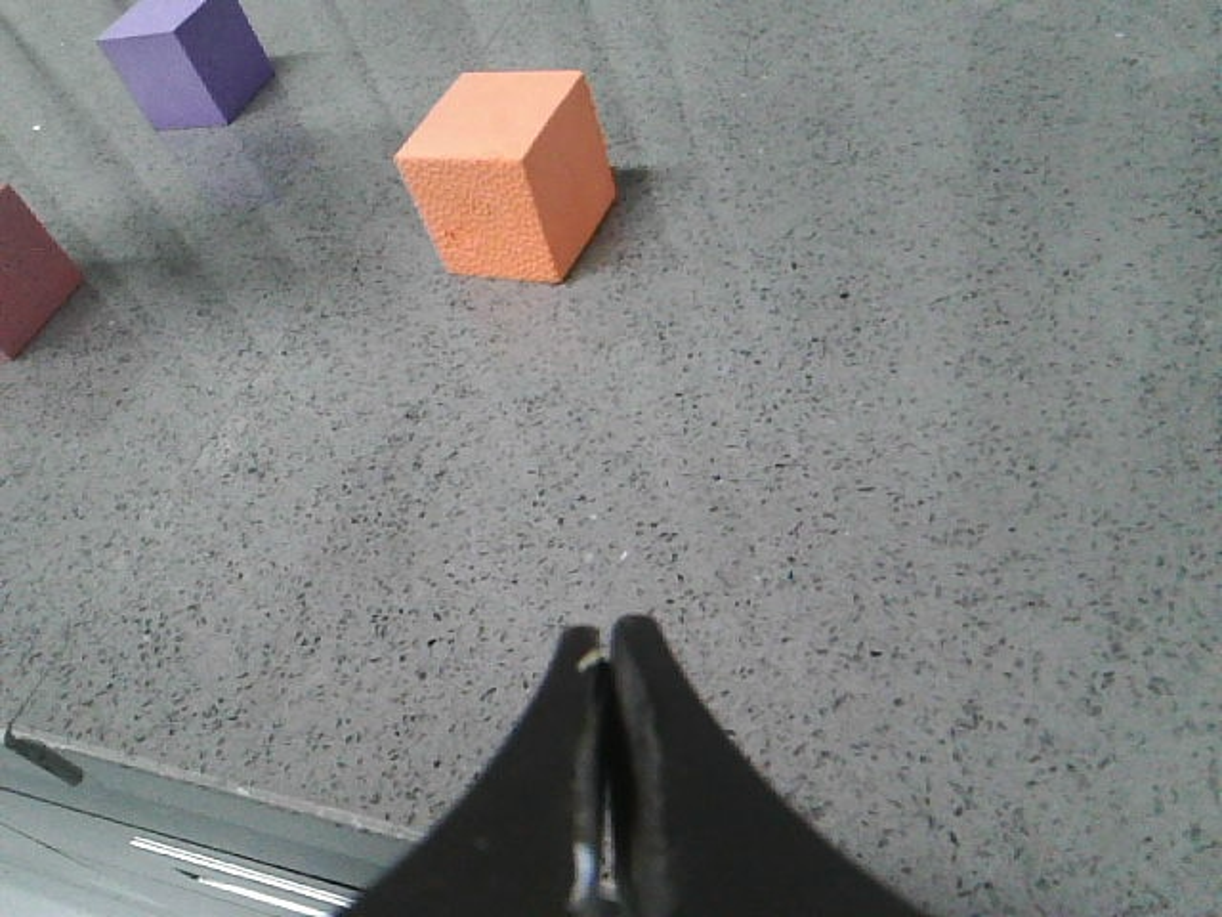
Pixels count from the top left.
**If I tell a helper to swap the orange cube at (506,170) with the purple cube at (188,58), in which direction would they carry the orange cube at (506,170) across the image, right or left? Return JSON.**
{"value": "left"}

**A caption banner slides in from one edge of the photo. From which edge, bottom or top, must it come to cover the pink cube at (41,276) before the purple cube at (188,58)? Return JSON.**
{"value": "bottom"}

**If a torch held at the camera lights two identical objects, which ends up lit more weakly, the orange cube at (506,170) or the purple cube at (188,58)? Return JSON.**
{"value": "the purple cube"}

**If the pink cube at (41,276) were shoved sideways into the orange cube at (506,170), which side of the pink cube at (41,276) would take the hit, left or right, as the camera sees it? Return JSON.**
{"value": "right"}

